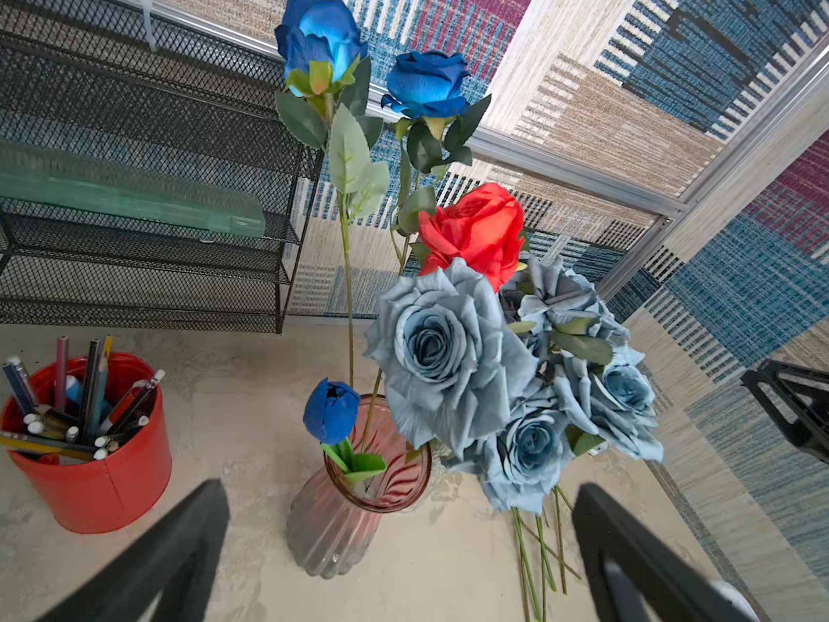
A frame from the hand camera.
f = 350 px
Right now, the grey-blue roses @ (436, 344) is 97 mm from the gripper tips.
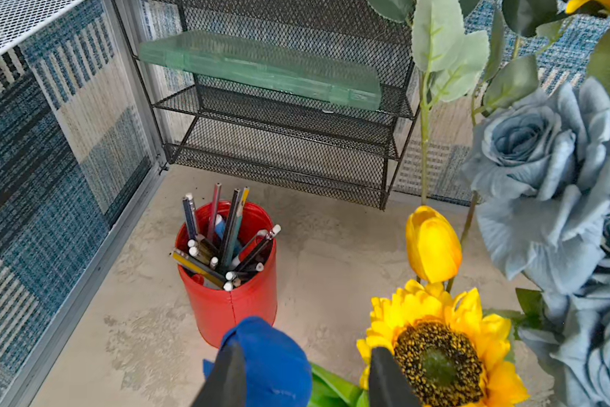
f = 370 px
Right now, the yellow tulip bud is 147 mm from the gripper tips.
